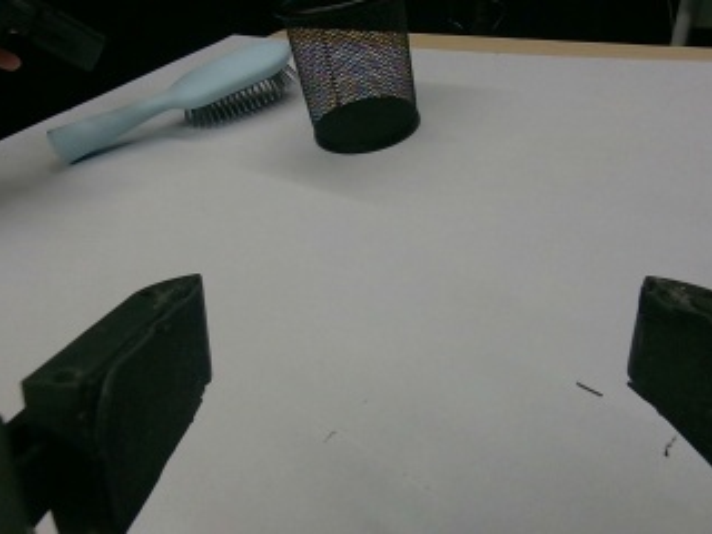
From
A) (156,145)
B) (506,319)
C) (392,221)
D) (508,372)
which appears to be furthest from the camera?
(156,145)

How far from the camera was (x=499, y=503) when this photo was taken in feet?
0.51

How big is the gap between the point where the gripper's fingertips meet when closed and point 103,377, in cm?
6.8

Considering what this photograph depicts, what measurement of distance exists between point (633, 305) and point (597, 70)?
0.26 meters

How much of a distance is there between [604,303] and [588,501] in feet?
0.29

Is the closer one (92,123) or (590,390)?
(590,390)

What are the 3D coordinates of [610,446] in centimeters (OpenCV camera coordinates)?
(8.7, 6.1, 16.1)

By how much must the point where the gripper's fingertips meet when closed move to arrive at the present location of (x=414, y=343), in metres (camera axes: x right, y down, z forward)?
(0.013, 0.027, 0.100)

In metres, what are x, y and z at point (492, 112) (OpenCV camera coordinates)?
(0.103, -0.116, 0.357)

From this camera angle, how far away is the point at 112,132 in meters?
0.44

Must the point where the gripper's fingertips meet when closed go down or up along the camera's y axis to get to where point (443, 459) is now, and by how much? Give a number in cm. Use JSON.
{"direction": "down", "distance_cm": 6.2}

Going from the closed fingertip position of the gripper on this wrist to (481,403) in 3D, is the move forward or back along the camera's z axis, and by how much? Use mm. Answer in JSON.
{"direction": "forward", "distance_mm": 72}

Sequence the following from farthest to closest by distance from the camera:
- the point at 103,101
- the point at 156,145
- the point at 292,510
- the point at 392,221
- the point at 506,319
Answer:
the point at 103,101, the point at 156,145, the point at 392,221, the point at 506,319, the point at 292,510

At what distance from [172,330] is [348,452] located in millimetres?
123

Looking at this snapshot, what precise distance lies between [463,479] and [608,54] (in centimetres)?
43.7

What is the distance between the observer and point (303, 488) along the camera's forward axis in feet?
0.57

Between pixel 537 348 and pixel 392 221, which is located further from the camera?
pixel 392 221

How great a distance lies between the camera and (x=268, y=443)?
19.0cm

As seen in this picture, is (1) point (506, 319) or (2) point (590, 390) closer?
(2) point (590, 390)

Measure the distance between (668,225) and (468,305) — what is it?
111 mm

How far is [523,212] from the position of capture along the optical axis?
0.26m

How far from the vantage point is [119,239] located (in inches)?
12.82

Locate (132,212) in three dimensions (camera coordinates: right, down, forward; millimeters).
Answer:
(-159, -39, 350)

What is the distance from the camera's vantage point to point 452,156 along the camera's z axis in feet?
1.06

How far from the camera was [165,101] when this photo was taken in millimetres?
433

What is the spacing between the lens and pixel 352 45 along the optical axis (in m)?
0.30
